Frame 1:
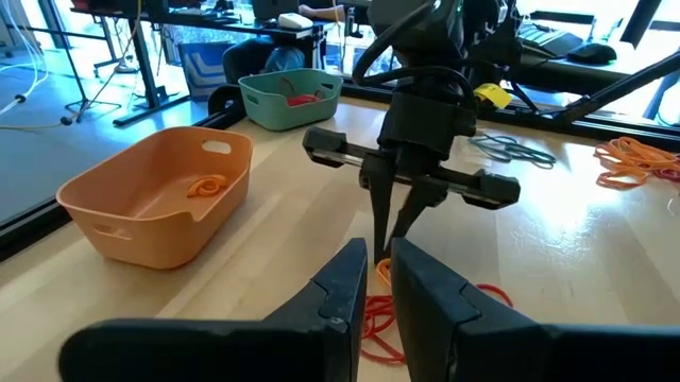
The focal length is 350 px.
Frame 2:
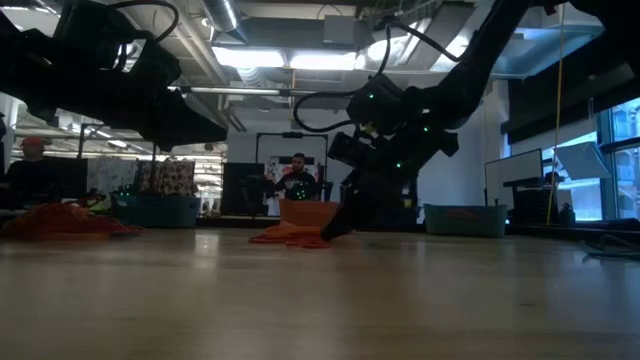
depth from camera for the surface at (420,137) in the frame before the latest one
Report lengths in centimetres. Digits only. 25.6
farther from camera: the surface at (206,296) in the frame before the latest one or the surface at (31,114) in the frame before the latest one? surface at (31,114) in the frame before the latest one
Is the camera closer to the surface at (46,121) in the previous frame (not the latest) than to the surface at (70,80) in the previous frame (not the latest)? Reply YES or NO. YES
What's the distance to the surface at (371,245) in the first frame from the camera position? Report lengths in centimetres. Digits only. 31.0
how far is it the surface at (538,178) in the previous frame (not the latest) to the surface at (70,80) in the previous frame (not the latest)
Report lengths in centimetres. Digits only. 391.3
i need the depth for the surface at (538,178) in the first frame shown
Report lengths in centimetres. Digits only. 43.8
